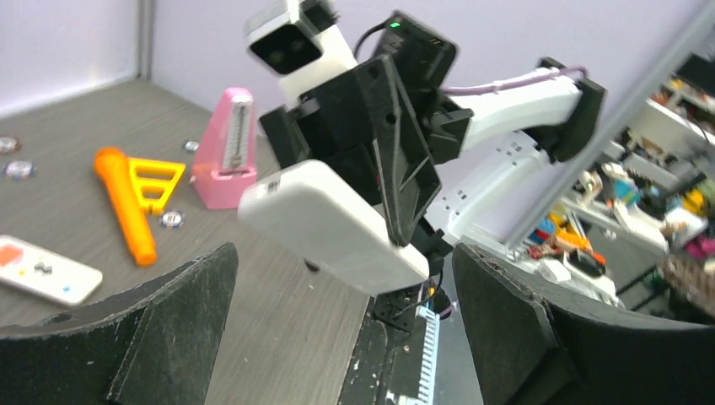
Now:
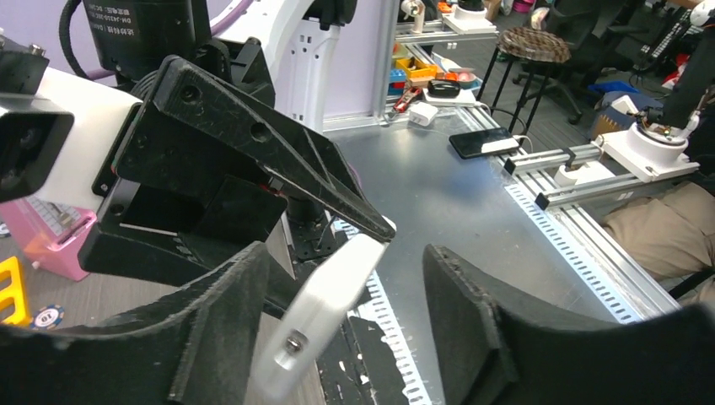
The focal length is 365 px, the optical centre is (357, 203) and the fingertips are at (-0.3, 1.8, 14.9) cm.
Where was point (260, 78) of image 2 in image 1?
[455, 135]
